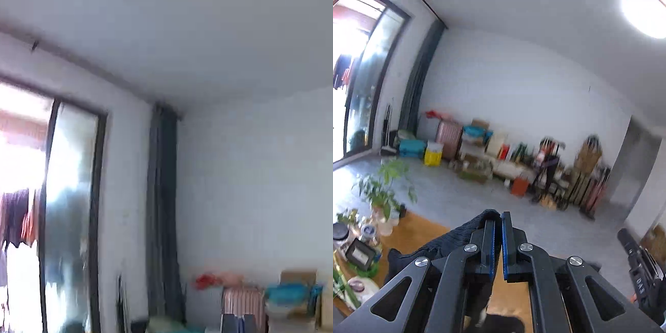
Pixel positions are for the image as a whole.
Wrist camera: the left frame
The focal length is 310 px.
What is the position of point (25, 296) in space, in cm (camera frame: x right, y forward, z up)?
(-121.6, 225.1, -97.4)

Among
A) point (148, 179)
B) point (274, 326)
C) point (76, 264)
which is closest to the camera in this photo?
point (274, 326)

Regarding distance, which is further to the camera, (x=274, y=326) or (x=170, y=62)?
(x=170, y=62)

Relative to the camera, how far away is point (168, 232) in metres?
3.032

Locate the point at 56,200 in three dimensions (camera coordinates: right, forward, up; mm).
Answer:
(-915, 2472, -241)

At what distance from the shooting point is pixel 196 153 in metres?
3.257

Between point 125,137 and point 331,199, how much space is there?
6.356ft

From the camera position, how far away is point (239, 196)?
285.1 centimetres

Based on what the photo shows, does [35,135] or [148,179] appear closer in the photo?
[35,135]

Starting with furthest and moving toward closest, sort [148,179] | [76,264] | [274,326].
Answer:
[148,179] > [76,264] > [274,326]

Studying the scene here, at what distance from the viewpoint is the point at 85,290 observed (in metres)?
2.425

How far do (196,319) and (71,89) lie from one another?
2.368 metres

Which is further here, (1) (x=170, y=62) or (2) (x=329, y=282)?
(1) (x=170, y=62)

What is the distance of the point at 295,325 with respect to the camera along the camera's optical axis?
1.907 meters

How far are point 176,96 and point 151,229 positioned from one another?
52.87 inches

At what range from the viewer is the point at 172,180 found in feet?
10.574

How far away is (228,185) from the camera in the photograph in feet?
9.660

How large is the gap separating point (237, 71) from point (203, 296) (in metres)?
2.063

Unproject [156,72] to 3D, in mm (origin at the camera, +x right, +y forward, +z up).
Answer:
(-119, 2778, 856)

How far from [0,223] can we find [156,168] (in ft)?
5.134

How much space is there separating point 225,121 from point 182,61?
0.870 m

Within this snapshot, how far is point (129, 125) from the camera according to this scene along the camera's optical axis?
3.043 m

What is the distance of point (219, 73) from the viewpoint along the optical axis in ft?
8.953
